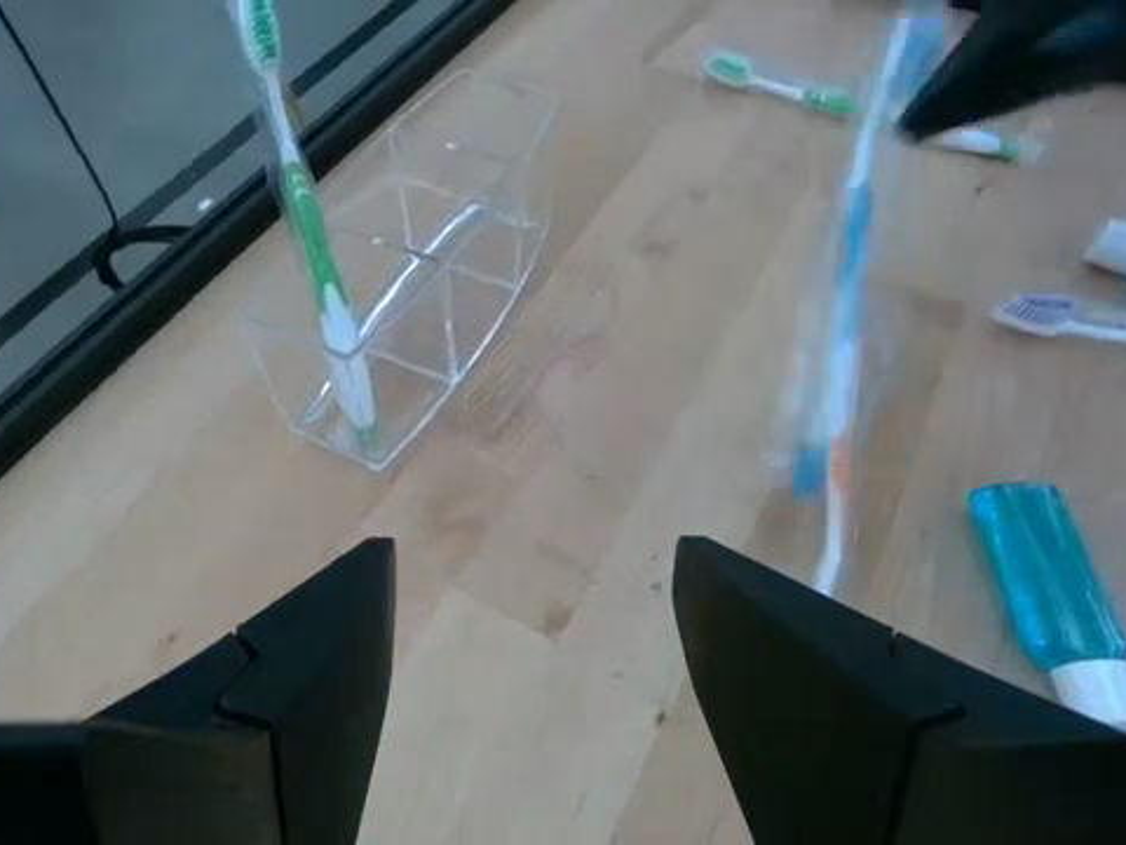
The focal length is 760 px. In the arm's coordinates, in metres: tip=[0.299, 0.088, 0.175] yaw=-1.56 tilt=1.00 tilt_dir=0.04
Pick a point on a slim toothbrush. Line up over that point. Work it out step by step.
Slim toothbrush: at (1042, 315)
Where the gripper would land: (511, 816)
Gap right in the image ≈ 0.258 m
Gap up in the image ≈ 0.209 m
Image right, in the arm's axes = (cos(yaw), sin(yaw)) = (cos(-1.56), sin(-1.56)) = (0.011, -1.000)
Image up, in the arm's axes = (-sin(yaw), cos(yaw)) = (1.000, 0.011)
Move = gap right × image right + gap up × image up = 0.258 × (0.011, -1.000) + 0.209 × (1.000, 0.011) = (0.212, -0.256) m
Target = tip + move = (0.299, 0.088) + (0.212, -0.256) = (0.511, -0.168) m
Distance to move = √(0.212² + (-0.256)²) = 0.332 m
Lined up to begin with (within 0.02 m)? 0.332 ≥ 0.02, so no
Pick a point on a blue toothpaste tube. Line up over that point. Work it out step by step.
Blue toothpaste tube: at (1061, 618)
Where the gripper would land: (511, 816)
Gap right in the image ≈ 0.191 m
Gap up in the image ≈ 0.056 m
Image right, in the arm's axes = (cos(yaw), sin(yaw)) = (cos(-1.56), sin(-1.56)) = (0.011, -1.000)
Image up, in the arm's axes = (-sin(yaw), cos(yaw)) = (1.000, 0.011)
Move = gap right × image right + gap up × image up = 0.191 × (0.011, -1.000) + 0.056 × (1.000, 0.011) = (0.058, -0.190) m
Target = tip + move = (0.299, 0.088) + (0.058, -0.190) = (0.357, -0.102) m
Distance to move = √(0.058² + (-0.190)²) = 0.199 m
Lined up to begin with (within 0.02 m)? 0.199 ≥ 0.02, so no
